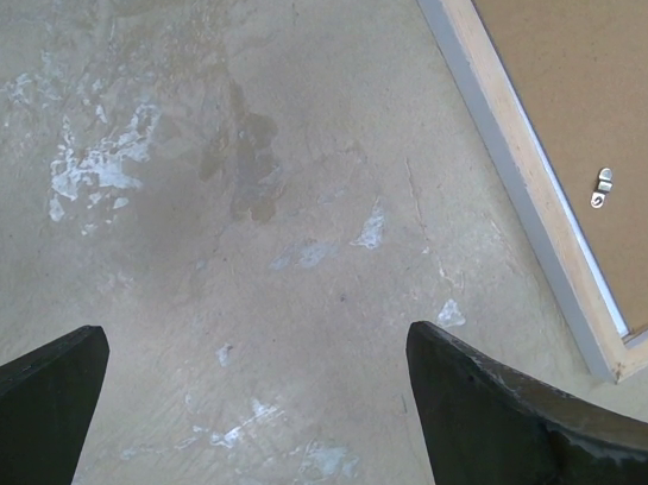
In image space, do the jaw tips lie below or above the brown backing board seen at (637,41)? Below.
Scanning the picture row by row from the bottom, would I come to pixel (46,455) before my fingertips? Yes.
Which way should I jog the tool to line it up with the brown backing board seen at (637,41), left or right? Right.
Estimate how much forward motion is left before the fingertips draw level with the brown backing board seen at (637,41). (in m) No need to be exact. 0.21 m.
